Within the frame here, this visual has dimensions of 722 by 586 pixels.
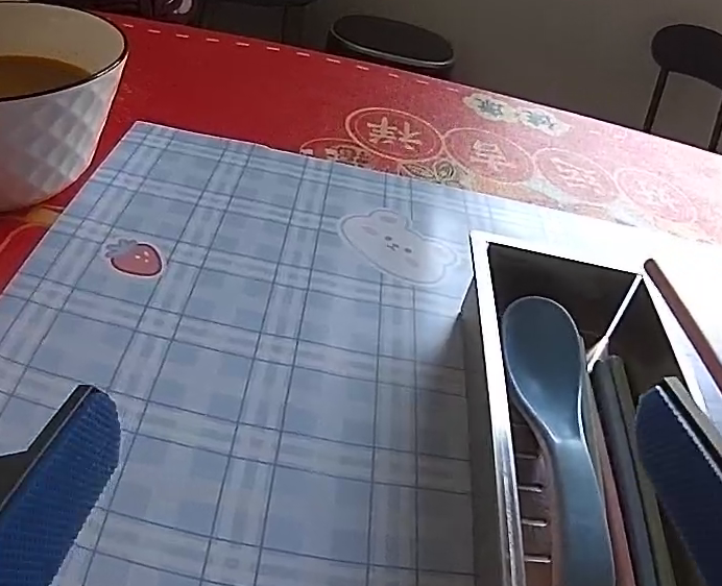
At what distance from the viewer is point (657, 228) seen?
16.72 inches

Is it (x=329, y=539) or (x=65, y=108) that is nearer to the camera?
(x=329, y=539)

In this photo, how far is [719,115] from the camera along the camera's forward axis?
45.80 inches

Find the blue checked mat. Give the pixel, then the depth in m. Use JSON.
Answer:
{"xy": [222, 344], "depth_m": 0.260}

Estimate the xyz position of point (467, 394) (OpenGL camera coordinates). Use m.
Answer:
(0.043, -0.042, -0.259)

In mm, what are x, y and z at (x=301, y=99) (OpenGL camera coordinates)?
(-45, 143, -462)

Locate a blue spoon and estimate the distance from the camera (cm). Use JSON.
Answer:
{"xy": [551, 428], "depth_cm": 23.0}

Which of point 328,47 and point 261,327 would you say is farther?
point 328,47

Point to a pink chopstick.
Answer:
(698, 335)

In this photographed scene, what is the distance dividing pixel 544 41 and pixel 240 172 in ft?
3.369

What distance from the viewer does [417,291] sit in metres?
0.315

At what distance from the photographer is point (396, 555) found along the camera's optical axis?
20.1 centimetres

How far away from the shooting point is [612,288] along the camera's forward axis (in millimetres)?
296

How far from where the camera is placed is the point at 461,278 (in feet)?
1.079

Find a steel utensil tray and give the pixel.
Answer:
[488,448]

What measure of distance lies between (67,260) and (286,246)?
108 mm

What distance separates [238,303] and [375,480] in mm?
102

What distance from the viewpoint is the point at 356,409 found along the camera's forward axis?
0.815 ft

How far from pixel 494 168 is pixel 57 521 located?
401 millimetres

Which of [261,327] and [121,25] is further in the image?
[121,25]

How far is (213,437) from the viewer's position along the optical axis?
0.223 meters
